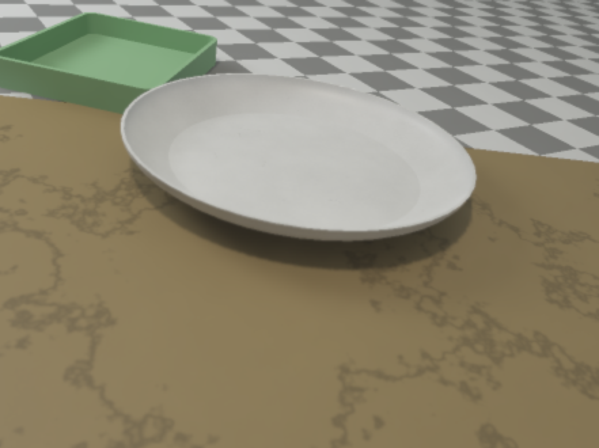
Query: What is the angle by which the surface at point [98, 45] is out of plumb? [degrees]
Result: 90
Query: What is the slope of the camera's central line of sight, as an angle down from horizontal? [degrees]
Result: 32
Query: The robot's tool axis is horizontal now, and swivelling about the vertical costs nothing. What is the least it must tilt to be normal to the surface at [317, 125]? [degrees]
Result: 89
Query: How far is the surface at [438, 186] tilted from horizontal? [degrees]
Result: 26
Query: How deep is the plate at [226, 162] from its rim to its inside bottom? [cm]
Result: 1.4
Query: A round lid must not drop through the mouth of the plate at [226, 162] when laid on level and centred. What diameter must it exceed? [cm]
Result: 15.2
